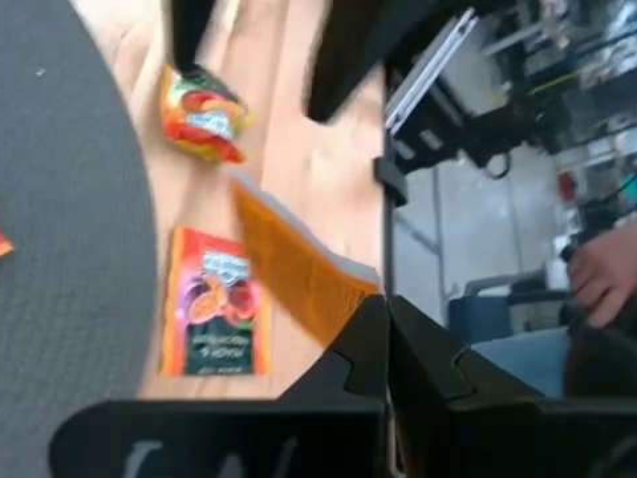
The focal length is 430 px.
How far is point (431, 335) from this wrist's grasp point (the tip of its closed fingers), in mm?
30

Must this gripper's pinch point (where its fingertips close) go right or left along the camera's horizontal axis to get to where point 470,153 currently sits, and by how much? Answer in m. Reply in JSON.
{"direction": "right", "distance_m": 0.221}

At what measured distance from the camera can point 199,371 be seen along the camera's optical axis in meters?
0.222

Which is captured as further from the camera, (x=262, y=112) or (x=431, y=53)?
(x=431, y=53)

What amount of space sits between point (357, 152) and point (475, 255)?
272.9 centimetres

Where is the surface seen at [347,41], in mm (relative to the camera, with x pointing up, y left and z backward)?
(48, -7, -105)

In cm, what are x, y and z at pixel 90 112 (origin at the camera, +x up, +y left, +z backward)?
(6.1, 10.8, -21.2)

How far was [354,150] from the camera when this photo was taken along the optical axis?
0.401m

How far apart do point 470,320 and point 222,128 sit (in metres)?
1.208

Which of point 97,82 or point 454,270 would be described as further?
point 454,270

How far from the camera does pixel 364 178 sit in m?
0.402

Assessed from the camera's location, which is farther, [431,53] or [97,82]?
[431,53]

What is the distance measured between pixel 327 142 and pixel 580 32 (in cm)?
495.0

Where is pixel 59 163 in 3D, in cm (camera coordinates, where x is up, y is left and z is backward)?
(3.3, 11.3, -19.5)

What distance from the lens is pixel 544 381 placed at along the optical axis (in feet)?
1.936

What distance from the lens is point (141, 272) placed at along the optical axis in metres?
0.211

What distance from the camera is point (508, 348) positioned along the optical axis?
65.0cm

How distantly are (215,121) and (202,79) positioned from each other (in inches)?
1.59

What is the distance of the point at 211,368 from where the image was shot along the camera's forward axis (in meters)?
0.226

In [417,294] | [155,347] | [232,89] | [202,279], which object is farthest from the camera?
[417,294]

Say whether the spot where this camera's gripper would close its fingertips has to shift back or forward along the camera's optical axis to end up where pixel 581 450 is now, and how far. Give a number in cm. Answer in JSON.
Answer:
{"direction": "back", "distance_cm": 7.4}

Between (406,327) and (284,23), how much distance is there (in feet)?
1.136

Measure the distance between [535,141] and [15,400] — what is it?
0.651m

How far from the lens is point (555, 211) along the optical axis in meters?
5.210

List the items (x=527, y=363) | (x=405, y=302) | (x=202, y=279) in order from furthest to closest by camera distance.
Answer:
(x=527, y=363), (x=202, y=279), (x=405, y=302)

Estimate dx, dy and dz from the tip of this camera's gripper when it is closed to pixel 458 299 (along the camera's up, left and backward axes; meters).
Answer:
(-0.171, -0.428, -1.228)

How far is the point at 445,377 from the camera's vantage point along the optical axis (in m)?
0.063
